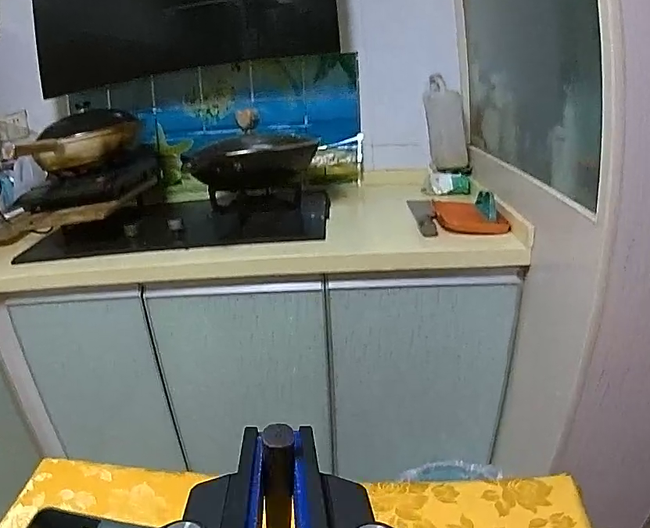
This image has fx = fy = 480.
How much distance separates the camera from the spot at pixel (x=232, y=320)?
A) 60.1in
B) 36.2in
B
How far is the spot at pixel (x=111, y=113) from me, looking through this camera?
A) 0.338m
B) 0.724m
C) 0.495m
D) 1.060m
D
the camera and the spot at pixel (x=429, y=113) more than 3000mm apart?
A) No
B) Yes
A
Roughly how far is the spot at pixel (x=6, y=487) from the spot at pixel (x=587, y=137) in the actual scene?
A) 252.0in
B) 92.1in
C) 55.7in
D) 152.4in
C
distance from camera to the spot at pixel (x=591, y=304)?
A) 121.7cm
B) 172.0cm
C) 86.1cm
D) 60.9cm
D
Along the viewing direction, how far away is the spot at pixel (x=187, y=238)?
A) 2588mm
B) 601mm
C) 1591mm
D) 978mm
D
